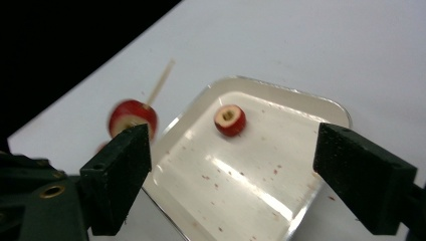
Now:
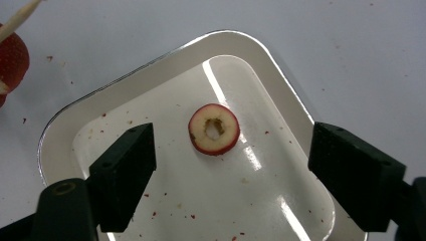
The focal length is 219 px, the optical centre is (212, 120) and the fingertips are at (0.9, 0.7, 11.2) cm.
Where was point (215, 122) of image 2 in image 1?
[227, 113]
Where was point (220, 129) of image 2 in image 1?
[231, 114]
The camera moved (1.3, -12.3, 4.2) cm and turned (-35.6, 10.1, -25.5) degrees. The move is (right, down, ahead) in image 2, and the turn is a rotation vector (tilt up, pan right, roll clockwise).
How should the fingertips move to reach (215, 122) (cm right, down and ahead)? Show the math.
Match in image 1: (227, 113)
Lens distortion: small
Corrected for the turn = (227, 113) rotated by (35.6, -10.1, 25.5) degrees = (225, -42)
Shift in y = -42 - 122 = -164 px
Pixels from centre = -42 - 120 = -162 px
Depth = (focal length · move down - pixels from centre · move ahead) / shift = (219 · (-12.3) - (-162) · 4.2) / (-164) = (-2693.7 - (-680.4)) / (-164) = -2013.3 / (-164) = 12.3 cm
Right of the camera = (x - centre x) · depth / focal length = (215 - 212) · 12.3 / 219 = 0.2 cm
Down from the camera = (y - centre y) · depth / focal length = (122 - 120) · 12.3 / 219 = 0.1 cm
From the fingertips = (right, down, depth) - fingertips = (0.2, 0.1, 12.3) - (0.9, 0.7, 11.2) = (-0.7, -0.6, 1.1) cm
Between the fingers? maybe
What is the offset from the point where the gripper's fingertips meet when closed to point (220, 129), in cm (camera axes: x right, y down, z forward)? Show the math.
Match in image 1: (231, 114)
Lens distortion: small
Corrected for the turn = (231, 114) rotated by (35.6, -10.1, 25.5) degrees = (229, -38)
Shift in y = -38 - 129 = -167 px
Pixels from centre = -38 - 120 = -158 px
Depth = (focal length · move down - pixels from centre · move ahead) / shift = (219 · (-12.3) - (-158) · 4.2) / (-167) = (-2693.7 - (-663.6)) / (-167) = -2030.1 / (-167) = 12.2 cm
Right of the camera = (x - centre x) · depth / focal length = (220 - 212) · 12.2 / 219 = 0.4 cm
Down from the camera = (y - centre y) · depth / focal length = (129 - 120) · 12.2 / 219 = 0.5 cm
From the fingertips = (right, down, depth) - fingertips = (0.4, 0.5, 12.2) - (0.9, 0.7, 11.2) = (-0.5, -0.2, 1.0) cm
Between the fingers? maybe
